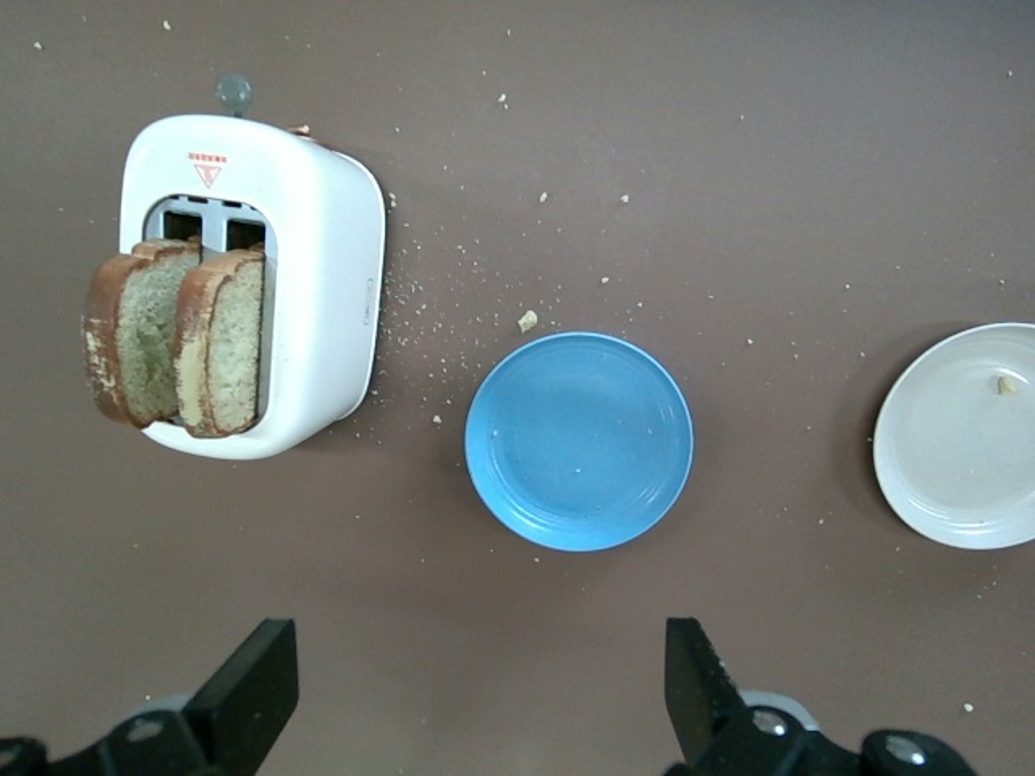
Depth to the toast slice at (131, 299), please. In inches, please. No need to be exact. 13 in
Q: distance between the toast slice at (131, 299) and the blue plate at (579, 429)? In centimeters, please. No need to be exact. 36 cm
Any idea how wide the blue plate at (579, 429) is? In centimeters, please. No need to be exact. 20 cm
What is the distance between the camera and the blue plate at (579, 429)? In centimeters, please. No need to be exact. 56 cm
